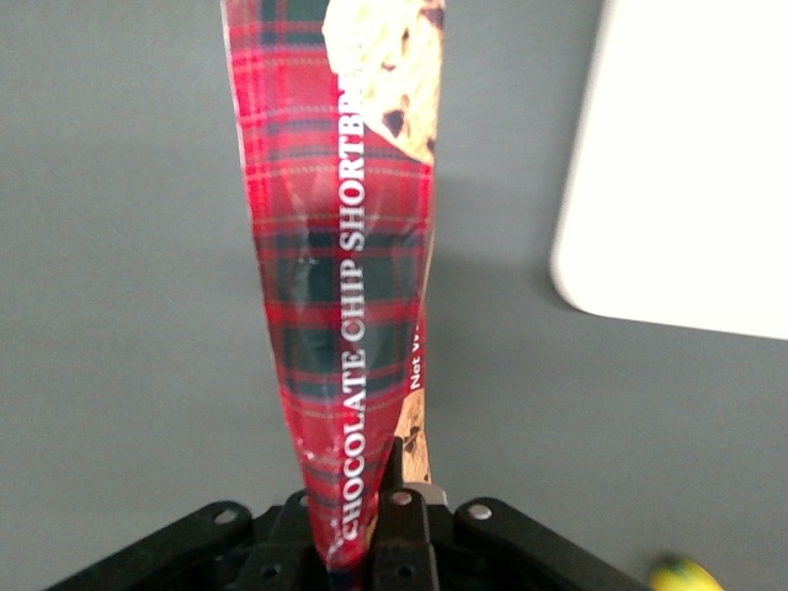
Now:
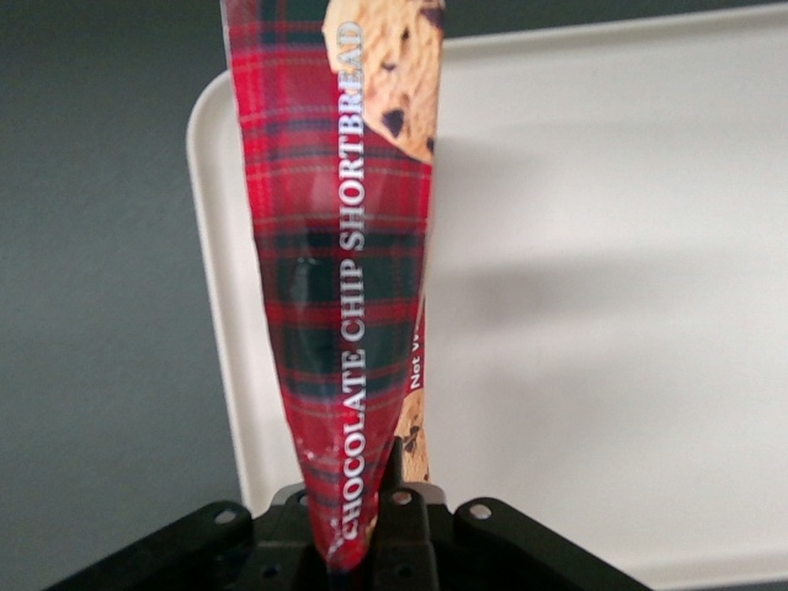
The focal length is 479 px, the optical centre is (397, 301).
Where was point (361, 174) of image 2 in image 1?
moved
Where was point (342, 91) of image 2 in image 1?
moved
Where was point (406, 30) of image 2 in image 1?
moved
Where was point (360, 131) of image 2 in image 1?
moved
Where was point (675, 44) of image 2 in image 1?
out of view
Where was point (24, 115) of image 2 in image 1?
out of view
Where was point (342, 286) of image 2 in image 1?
moved
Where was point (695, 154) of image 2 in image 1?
out of view
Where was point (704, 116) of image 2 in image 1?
out of view
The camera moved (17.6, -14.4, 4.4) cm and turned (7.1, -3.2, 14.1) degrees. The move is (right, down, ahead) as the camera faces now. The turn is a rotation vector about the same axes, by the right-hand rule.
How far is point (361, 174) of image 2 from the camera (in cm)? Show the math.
Match in image 1: it moved, so can't triangulate
Depth by eye ~ 7.0 cm
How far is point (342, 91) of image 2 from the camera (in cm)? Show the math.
Match in image 1: it moved, so can't triangulate
Depth by eye ~ 6.8 cm
